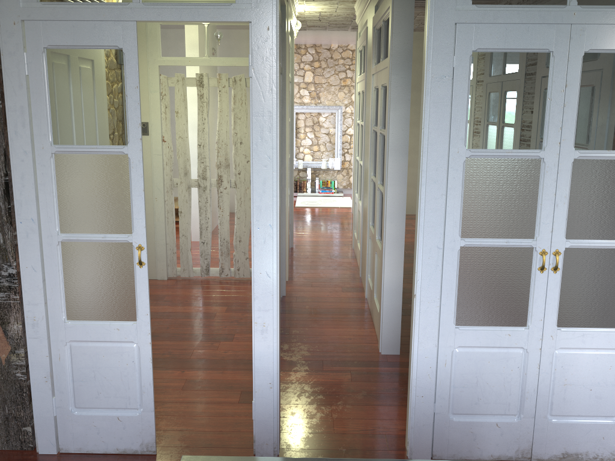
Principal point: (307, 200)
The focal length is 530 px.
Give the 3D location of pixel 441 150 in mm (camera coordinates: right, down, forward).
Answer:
(622, -235, 2473)

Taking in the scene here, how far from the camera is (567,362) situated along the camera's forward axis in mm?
2674

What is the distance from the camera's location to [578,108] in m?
2.46

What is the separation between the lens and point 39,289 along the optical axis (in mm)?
2622

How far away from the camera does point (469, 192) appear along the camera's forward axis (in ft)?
8.31

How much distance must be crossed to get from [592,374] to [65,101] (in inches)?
114

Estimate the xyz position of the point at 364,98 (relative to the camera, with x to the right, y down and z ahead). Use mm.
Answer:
(581, -1041, 5390)

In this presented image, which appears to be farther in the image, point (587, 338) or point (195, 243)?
point (195, 243)

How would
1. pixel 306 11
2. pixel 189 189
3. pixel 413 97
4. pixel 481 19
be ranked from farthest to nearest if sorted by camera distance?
1. pixel 413 97
2. pixel 306 11
3. pixel 189 189
4. pixel 481 19

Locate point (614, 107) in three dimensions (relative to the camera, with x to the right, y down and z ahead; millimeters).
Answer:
(1414, -432, 2452)

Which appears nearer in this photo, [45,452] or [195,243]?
[45,452]

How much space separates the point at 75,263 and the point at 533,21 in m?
2.43

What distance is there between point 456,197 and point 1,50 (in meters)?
2.21

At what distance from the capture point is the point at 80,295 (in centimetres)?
265

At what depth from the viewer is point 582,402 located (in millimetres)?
2712

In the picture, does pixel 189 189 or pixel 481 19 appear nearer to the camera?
pixel 481 19

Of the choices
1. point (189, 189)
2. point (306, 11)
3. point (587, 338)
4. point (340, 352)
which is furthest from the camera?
point (306, 11)

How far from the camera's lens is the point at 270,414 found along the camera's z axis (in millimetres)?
2723

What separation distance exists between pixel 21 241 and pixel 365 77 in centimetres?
369

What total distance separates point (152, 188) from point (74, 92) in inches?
118

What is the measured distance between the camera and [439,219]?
253cm

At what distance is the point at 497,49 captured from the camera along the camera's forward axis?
2407mm

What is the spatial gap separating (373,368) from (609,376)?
59.7 inches
